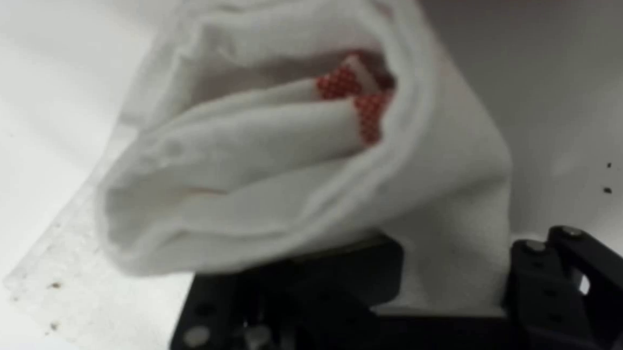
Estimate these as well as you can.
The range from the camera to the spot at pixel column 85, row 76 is 14.2 cm.
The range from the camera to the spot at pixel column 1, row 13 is 13.5 cm.
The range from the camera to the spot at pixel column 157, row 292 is 17.2 cm.
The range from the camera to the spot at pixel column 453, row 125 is 12.5 cm.
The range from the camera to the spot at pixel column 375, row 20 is 12.1 cm.
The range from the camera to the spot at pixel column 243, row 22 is 12.5 cm.
